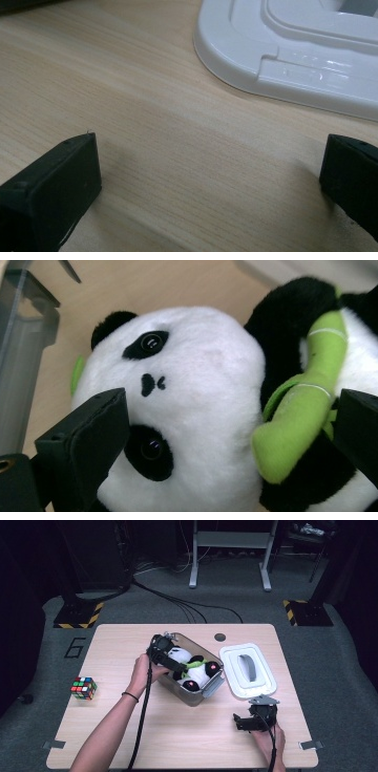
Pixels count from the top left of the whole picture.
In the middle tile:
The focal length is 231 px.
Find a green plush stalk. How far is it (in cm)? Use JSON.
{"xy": [297, 407], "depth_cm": 8.5}
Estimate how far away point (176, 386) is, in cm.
9.2
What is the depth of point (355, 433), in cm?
7.6
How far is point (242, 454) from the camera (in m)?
0.09
